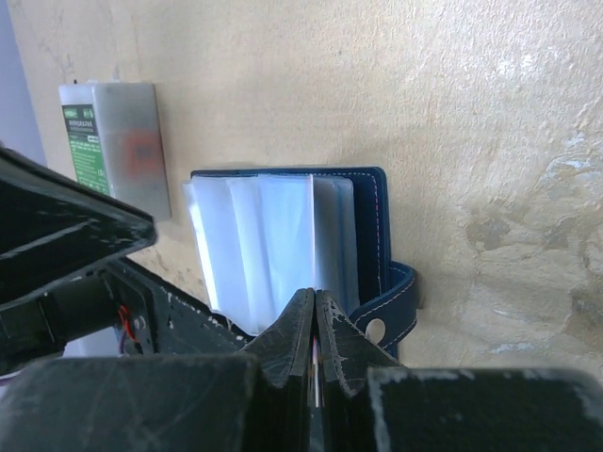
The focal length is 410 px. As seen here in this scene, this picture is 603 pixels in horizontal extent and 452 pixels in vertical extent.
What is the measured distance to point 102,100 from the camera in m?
0.28

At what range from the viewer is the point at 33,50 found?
517 millimetres

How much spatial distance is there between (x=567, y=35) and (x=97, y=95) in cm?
27.2

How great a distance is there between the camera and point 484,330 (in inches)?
5.96

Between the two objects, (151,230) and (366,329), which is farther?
(151,230)

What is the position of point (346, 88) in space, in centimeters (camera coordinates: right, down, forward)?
(1.9, -5.8, 17.4)

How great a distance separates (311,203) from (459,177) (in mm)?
65

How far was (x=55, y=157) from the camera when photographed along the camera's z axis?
567 mm

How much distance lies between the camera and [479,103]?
133mm

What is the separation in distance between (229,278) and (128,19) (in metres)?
0.21

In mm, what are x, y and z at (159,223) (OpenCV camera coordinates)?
(-122, -2, 359)

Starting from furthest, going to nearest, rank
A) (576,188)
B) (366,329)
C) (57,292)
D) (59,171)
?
(59,171)
(57,292)
(366,329)
(576,188)

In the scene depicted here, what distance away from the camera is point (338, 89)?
0.580ft

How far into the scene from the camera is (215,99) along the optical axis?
0.816 ft

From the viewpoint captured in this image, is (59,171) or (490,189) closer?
(490,189)

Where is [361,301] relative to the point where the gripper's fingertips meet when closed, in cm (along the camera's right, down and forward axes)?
(2.2, 0.7, 4.0)

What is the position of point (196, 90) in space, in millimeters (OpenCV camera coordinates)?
(-66, -85, 262)

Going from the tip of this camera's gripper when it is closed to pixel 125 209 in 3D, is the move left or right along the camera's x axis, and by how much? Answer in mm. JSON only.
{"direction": "left", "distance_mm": 98}

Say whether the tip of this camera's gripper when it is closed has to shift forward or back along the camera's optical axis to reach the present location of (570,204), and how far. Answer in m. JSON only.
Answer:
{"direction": "back", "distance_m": 0.028}

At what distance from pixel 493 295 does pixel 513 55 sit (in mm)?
81

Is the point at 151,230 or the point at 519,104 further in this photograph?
the point at 151,230

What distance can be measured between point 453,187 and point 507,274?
0.04 metres

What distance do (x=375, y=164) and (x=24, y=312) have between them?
1.257 feet

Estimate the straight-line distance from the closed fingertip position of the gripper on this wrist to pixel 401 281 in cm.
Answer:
4.3

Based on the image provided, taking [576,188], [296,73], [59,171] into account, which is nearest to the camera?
[576,188]

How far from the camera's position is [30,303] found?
1.317 feet

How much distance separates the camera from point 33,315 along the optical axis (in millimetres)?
398
